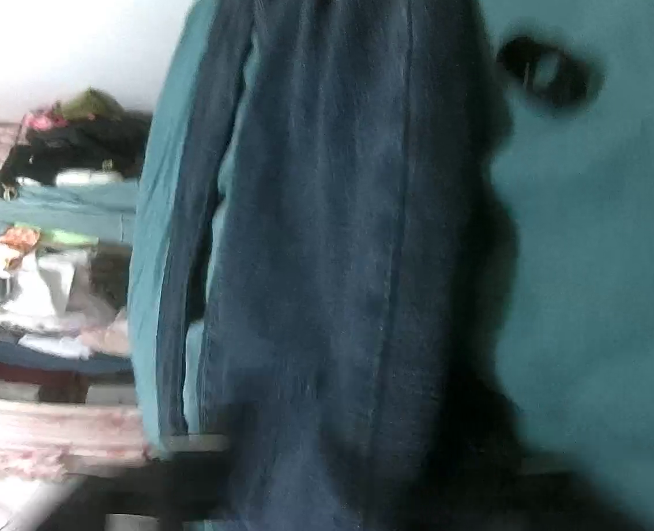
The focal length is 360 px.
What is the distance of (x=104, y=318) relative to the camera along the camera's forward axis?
1.632m

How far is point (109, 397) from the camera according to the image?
202.1 cm

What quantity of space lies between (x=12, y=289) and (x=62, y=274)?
1.033 feet

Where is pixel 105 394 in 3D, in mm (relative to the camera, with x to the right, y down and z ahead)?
(-1542, 882, 2020)

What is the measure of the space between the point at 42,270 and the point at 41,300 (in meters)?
0.174

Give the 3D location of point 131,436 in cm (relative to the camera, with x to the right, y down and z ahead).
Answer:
(-127.5, 110.9, 187.9)

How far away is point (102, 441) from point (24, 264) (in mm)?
1242

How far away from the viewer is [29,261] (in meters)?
1.385

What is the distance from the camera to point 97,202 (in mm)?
1549

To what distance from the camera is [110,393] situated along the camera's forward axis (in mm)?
2043

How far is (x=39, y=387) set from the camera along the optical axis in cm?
172.2

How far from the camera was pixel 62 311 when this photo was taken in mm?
1478

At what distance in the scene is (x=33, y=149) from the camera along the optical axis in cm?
135.7

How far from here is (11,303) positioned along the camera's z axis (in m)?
1.294

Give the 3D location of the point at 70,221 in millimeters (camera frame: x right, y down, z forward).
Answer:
(-1313, -245, 1481)
